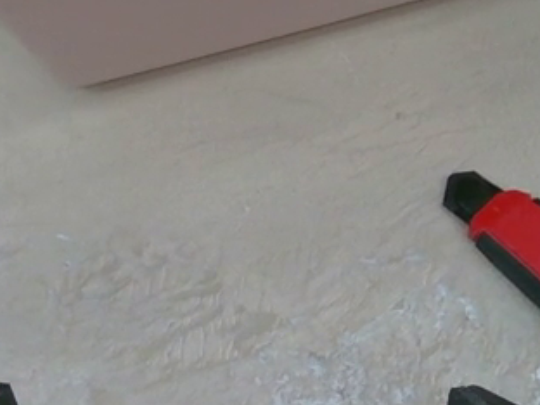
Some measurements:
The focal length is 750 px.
### Relative to the camera, is the surface at (385, 212) nearer than the surface at (19, 49)?
Yes

### From where this photo was taken, how far away is the surface at (426, 397)? I need it in inches.
11.3 in

### In terms of distance from the camera, by what margin does the surface at (258, 97) exceed the surface at (289, 383)? I need it in inches.
1.9 in

### Give me the range from the camera to the surface at (509, 123). I need it in inches.
12.7 in

### how far the surface at (426, 397) from the surface at (385, 212)
I need it in inches.
3.0 in

### What's the 3D distance the surface at (289, 383) to the surface at (196, 49)? I need it in inches.
5.9 in

